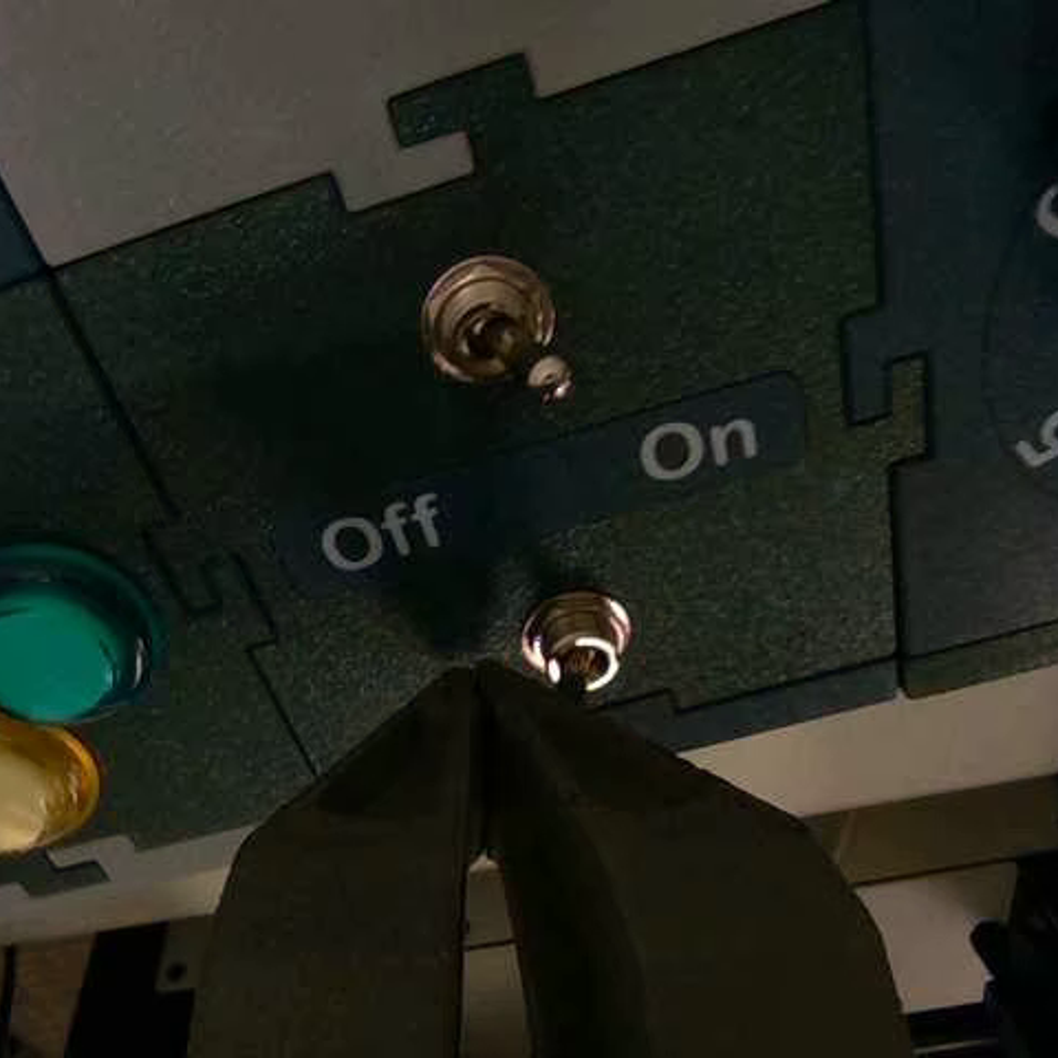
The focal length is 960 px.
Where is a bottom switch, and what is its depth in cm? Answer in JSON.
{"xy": [576, 640], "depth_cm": 14.4}
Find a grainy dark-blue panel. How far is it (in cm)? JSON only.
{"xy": [364, 309], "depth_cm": 12.1}
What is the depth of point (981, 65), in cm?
10.9
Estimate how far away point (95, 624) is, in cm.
13.8
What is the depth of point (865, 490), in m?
0.14
